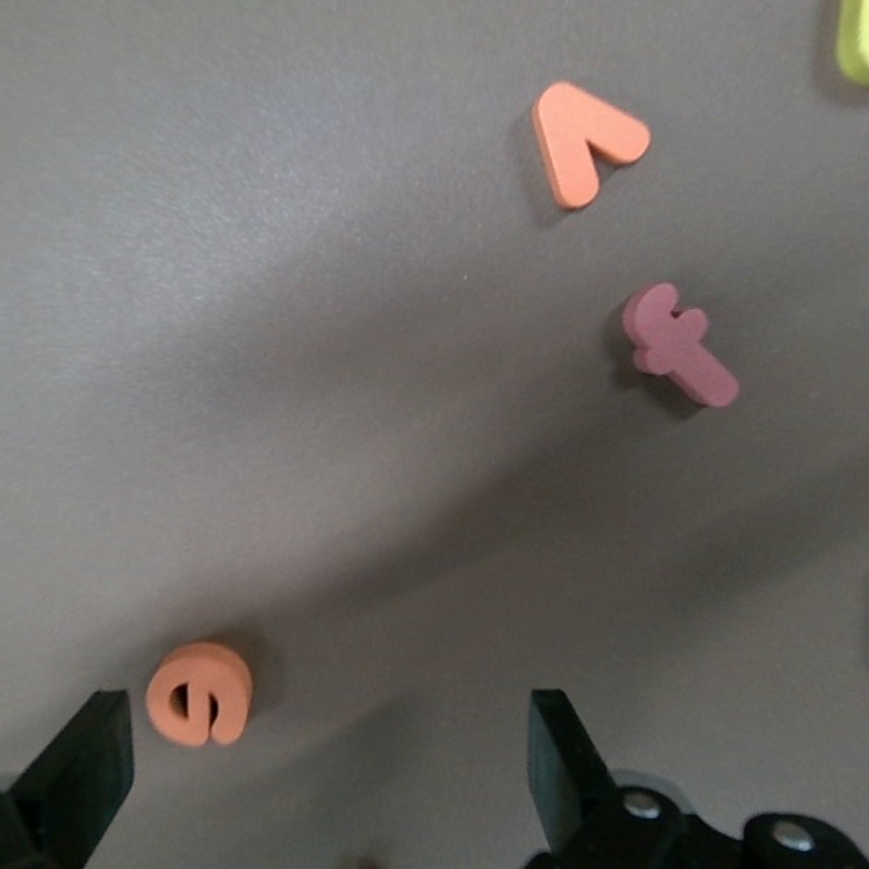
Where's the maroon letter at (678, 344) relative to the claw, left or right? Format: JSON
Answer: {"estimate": "right"}
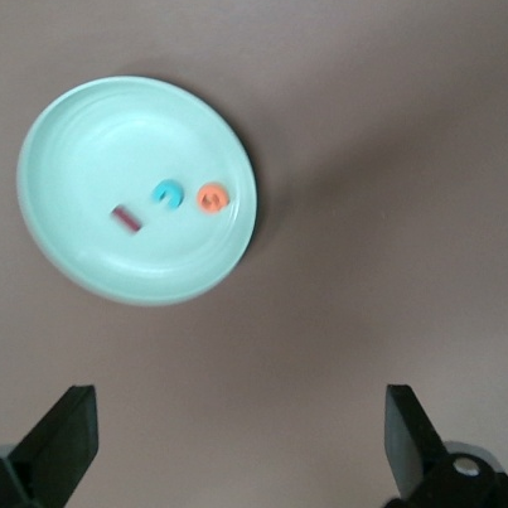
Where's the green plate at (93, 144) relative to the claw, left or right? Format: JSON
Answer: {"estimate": "left"}
